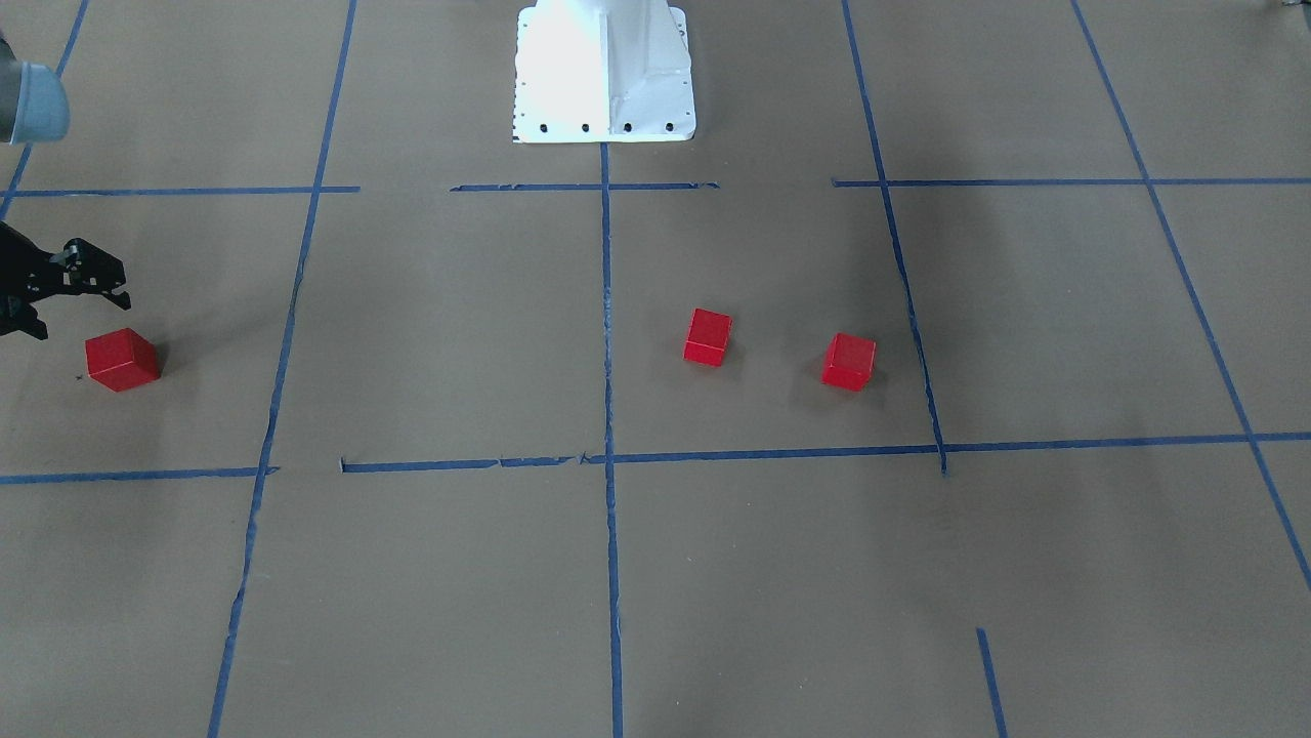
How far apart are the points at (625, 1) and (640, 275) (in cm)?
34.8
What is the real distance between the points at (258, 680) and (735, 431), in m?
0.575
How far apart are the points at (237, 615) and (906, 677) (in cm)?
71.4
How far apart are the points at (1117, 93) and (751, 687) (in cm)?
106.7
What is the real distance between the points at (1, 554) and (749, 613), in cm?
80.6
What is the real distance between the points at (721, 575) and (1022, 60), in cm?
95.6
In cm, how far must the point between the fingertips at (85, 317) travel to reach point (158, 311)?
10.2
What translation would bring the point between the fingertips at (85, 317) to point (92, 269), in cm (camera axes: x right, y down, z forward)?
6.3, -4.3, -6.9
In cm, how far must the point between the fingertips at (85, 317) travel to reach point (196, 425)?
16.2
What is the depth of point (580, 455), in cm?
83.6
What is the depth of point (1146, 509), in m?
0.839
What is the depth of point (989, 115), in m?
1.080
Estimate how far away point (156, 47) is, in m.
1.067
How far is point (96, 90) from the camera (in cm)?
102.0
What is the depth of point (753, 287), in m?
0.939
